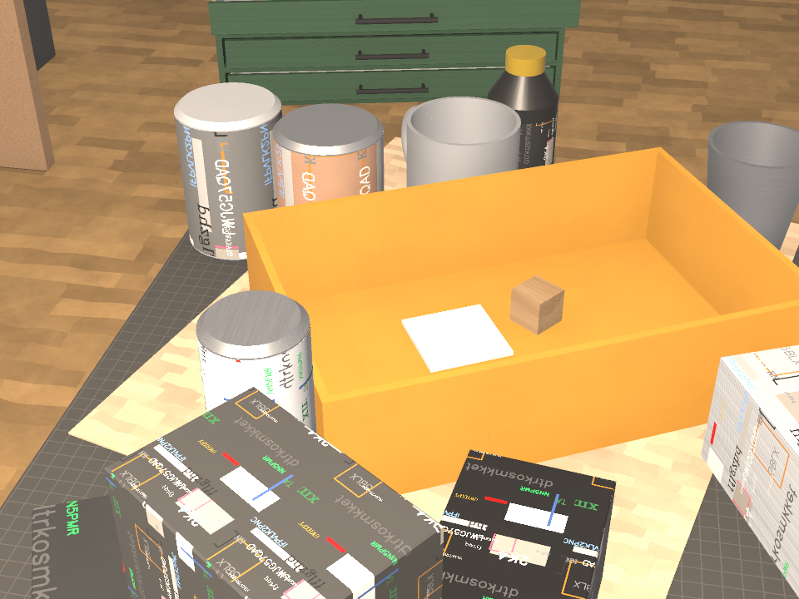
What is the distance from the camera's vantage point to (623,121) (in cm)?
245.9

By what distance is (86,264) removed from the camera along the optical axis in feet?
6.515

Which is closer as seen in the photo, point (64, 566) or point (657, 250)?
point (64, 566)

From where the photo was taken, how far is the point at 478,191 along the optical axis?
761mm

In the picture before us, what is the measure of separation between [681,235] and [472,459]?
31.3 centimetres

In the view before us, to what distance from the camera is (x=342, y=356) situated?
28.05 inches

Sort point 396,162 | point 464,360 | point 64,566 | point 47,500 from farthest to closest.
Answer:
1. point 396,162
2. point 464,360
3. point 47,500
4. point 64,566

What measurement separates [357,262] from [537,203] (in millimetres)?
133

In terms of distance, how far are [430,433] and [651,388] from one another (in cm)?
13.1

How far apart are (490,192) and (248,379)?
0.307 m

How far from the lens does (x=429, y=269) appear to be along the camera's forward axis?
0.783 m

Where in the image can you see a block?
(537, 304)

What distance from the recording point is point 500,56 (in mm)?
2483

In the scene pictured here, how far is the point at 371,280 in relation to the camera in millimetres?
773

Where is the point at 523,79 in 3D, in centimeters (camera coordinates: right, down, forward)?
(9.2, -16.4, 83.6)

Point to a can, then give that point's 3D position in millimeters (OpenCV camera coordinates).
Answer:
(225, 162), at (-118, -93, 761)

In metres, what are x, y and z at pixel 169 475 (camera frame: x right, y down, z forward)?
(-0.078, 0.060, 0.380)

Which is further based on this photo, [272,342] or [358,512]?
[272,342]

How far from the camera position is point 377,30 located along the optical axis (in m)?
2.211
